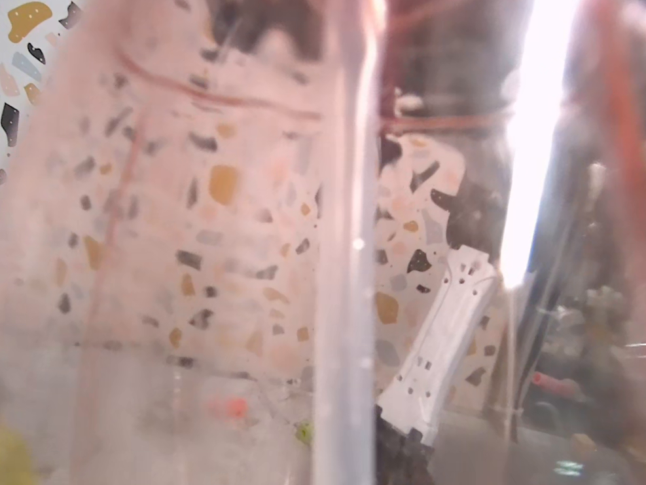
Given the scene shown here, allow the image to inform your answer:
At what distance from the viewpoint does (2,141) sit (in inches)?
28.11

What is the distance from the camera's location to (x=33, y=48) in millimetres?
680

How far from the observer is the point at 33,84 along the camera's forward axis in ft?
2.272

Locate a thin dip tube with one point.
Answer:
(344,314)

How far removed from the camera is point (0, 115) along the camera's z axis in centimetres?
70.5
